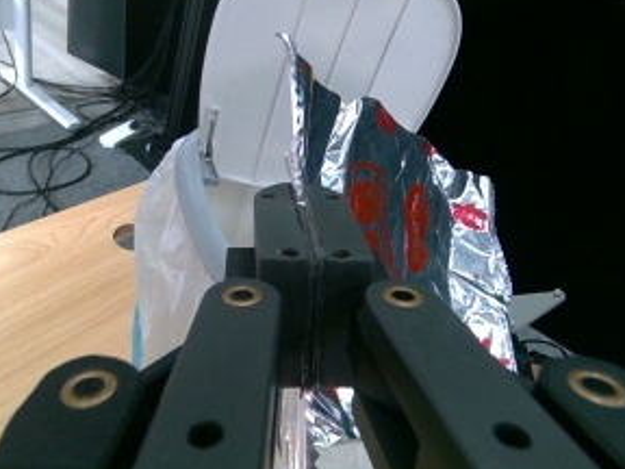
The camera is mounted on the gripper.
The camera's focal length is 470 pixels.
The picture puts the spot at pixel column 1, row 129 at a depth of 1.6 m.
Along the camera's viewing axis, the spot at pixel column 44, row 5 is 2.6 m out.
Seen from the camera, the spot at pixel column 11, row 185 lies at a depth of 1.4 m.
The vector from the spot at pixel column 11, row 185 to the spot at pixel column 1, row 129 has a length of 0.3 m.
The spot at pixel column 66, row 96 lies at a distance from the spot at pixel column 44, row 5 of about 1.1 m.
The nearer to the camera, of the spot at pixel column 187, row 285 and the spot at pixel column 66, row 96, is the spot at pixel column 187, row 285.
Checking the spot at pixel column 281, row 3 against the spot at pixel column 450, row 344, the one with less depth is the spot at pixel column 450, row 344.
